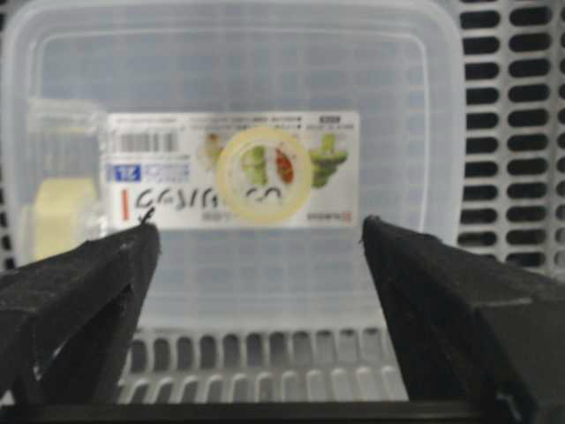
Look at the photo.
the cellophane tape @ (263, 172) further from lens than pixel (119, 348)
Return a boolean.
true

pixel (171, 348) further from lens than pixel (431, 105)
Return a boolean.
true

Is pixel (337, 160) less than 50 cm out from the lens? Return a boolean.
true

Find the distance between the cellophane tape @ (263, 172) and pixel (29, 236).
10.4 cm

i need the depth for pixel (455, 55)
25.3 cm

